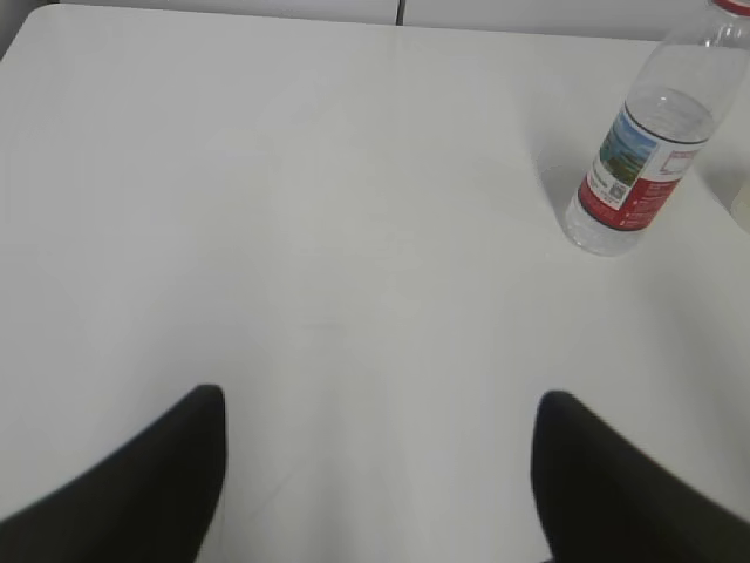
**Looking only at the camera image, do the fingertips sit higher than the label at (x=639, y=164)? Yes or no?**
No.

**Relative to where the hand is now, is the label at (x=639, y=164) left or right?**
The answer is right.

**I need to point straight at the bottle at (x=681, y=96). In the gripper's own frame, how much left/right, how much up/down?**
It's 0.180 m to the right and 0.045 m up in the gripper's frame.

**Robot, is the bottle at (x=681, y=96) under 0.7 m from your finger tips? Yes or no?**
Yes

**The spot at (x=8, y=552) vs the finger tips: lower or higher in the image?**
The spot at (x=8, y=552) is lower in the image.

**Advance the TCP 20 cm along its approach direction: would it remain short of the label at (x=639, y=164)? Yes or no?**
Yes

